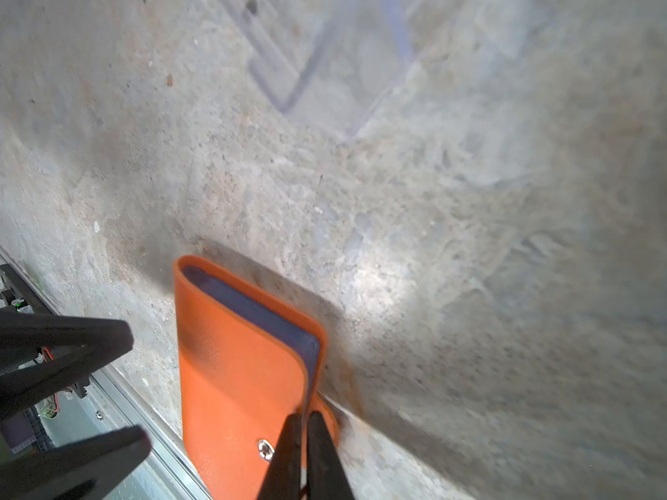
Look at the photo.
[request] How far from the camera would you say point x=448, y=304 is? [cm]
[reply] 7.6
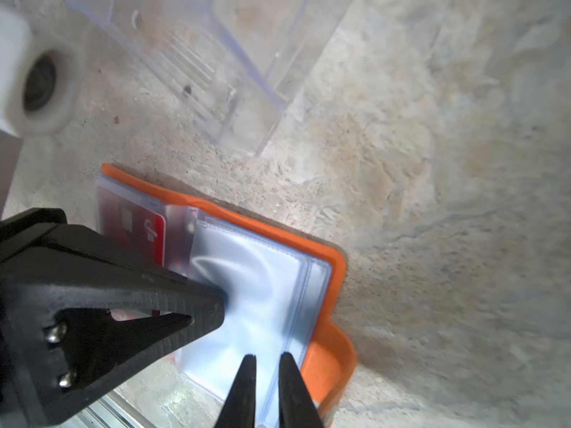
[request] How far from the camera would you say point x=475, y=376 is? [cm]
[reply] 8.9
